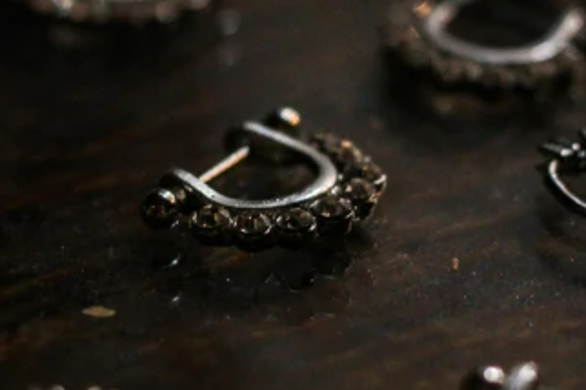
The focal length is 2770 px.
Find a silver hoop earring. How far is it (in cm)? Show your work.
Location: (273, 214)
Endpoints: (141, 210), (384, 175)
Span in pixels = sqrt((384 - 141)^2 + (210 - 175)^2) = 246 px
True span: about 1.6 cm
Depth = focal length * true span / span in pixels = 2770 * 1.6 / 246 = 18.0 cm
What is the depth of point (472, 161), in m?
0.189
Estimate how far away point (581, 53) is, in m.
0.201
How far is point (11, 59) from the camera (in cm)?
20.5
